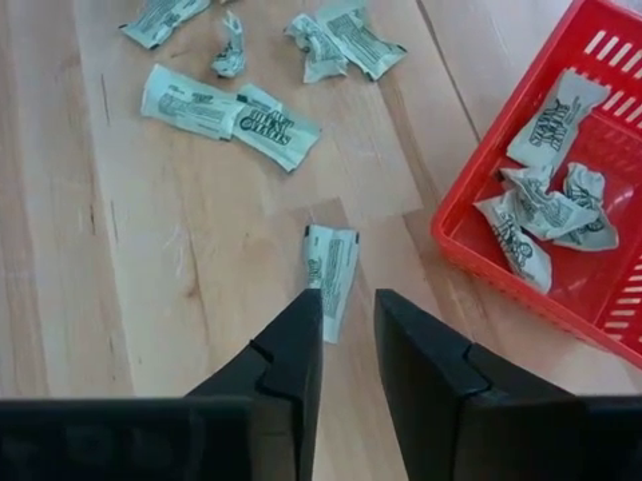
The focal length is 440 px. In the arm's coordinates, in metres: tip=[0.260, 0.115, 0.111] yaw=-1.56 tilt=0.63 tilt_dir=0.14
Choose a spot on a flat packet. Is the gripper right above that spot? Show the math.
Flat packet: at (329, 273)
Spot straight below the gripper: (360, 336)
Error right in the picture ~ -0.015 m
Error up in the picture ~ 0.032 m
Picture right, in the arm's axes = (cos(yaw), sin(yaw)) = (cos(-1.56), sin(-1.56)) = (0.011, -1.000)
Picture up, in the arm's axes = (-sin(yaw), cos(yaw)) = (1.000, 0.011)
Move = error right * picture right + error up * picture up = -0.015 * (0.011, -1.000) + 0.032 * (1.000, 0.011) = (0.032, 0.015) m
New position = tip + move = (0.260, 0.115) + (0.032, 0.015) = (0.292, 0.130) m
Length of the move = sqrt(0.032**2 + 0.015**2) = 0.035 m
Lined up (within 0.02 m)? 0.035 >= 0.02, so no
